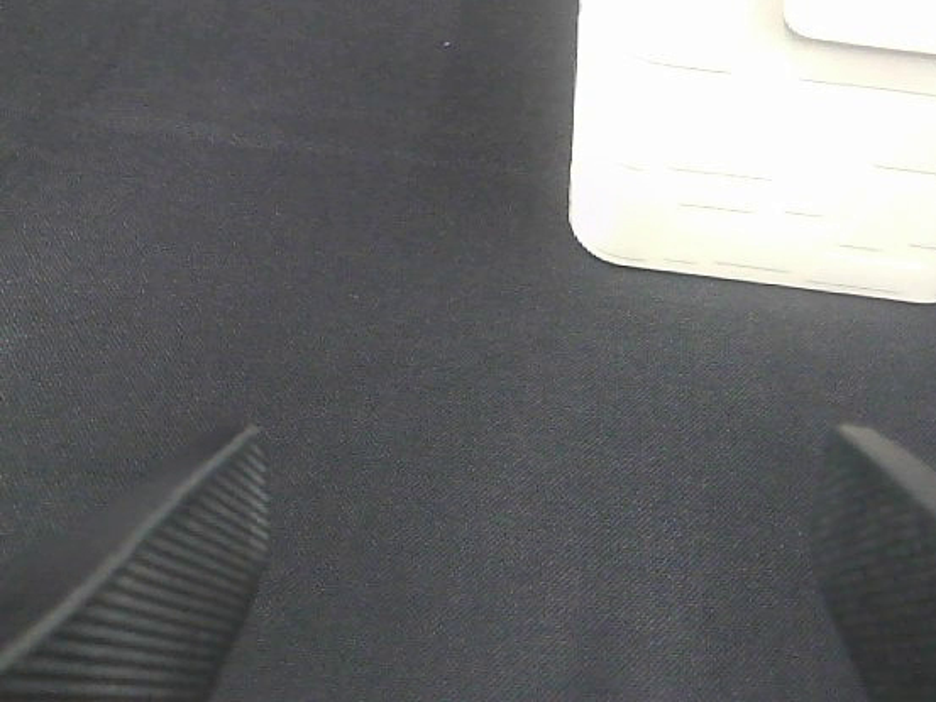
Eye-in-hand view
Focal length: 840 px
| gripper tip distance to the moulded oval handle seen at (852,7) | 0.236 m |
